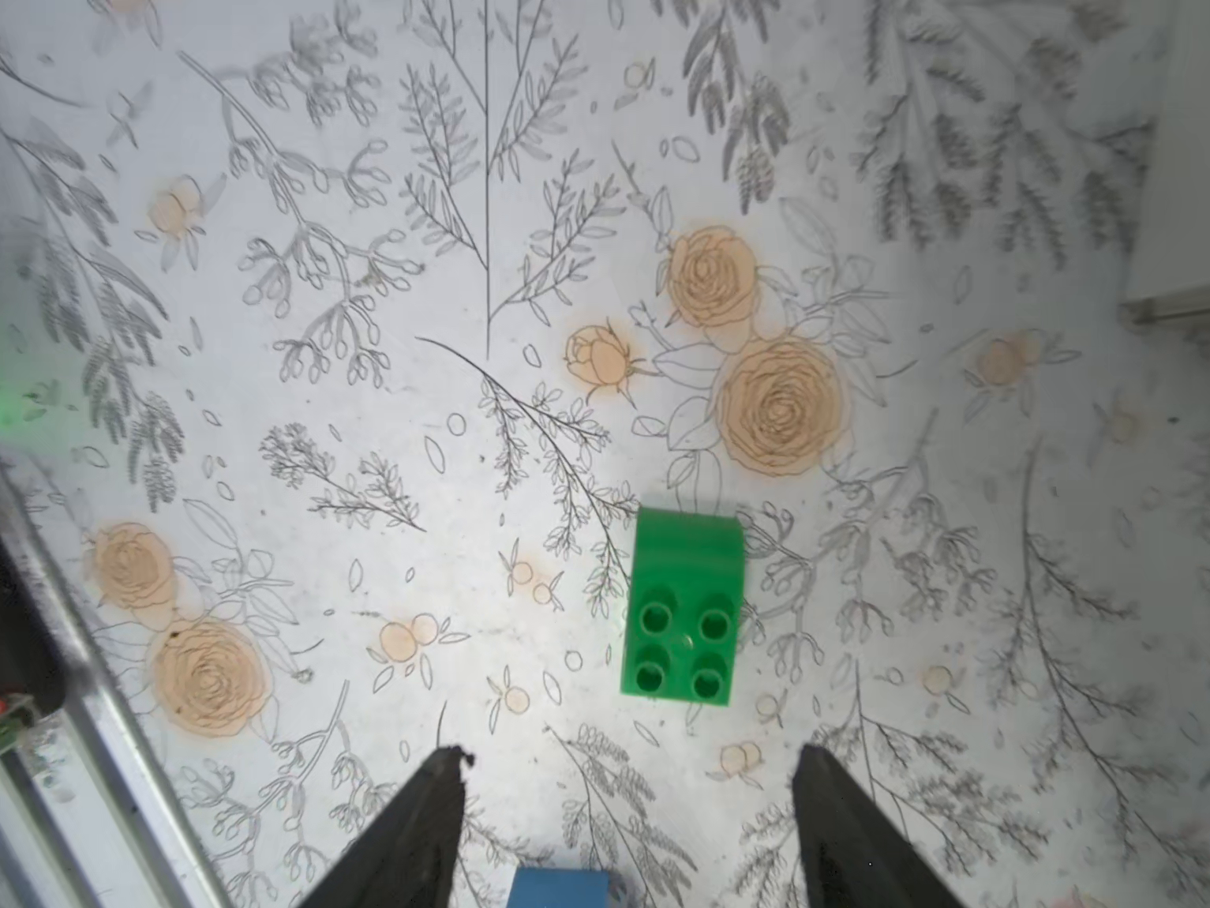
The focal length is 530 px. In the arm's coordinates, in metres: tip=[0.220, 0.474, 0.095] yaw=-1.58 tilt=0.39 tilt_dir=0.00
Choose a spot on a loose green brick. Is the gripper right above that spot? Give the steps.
Loose green brick: at (685, 609)
Where the gripper would land: (632, 654)
Gap right in the picture ~ 0.014 m
Gap up in the picture ~ 0.012 m
Picture right, in the arm's axes = (cos(yaw), sin(yaw)) = (cos(-1.58), sin(-1.58)) = (-0.009, -1.000)
Picture up, in the arm's axes = (-sin(yaw), cos(yaw)) = (1.000, -0.009)
Move = gap right * picture right + gap up * picture up = 0.014 * (-0.009, -1.000) + 0.012 * (1.000, -0.009) = (0.012, -0.014) m
New position = tip + move = (0.220, 0.474) + (0.012, -0.014) = (0.232, 0.460) m
Length of the move = sqrt(0.012**2 + (-0.014)**2) = 0.018 m
Lined up (within 0.02 m)? 0.018 < 0.02, so yes
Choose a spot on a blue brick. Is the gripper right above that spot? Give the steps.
Blue brick: at (556, 907)
Where the gripper would land: (632, 654)
Gap right in the picture ~ -0.023 m
Gap up in the picture ~ -0.083 m
Picture right, in the arm's axes = (cos(yaw), sin(yaw)) = (cos(-1.58), sin(-1.58)) = (-0.009, -1.000)
Picture up, in the arm's axes = (-sin(yaw), cos(yaw)) = (1.000, -0.009)
Move = gap right * picture right + gap up * picture up = -0.023 * (-0.009, -1.000) + (-0.083) * (1.000, -0.009) = (-0.083, 0.024) m
New position = tip + move = (0.220, 0.474) + (-0.083, 0.024) = (0.137, 0.498) m
Length of the move = sqrt((-0.083)**2 + 0.024**2) = 0.086 m
Lined up (within 0.02 m)? 0.086 >= 0.02, so no
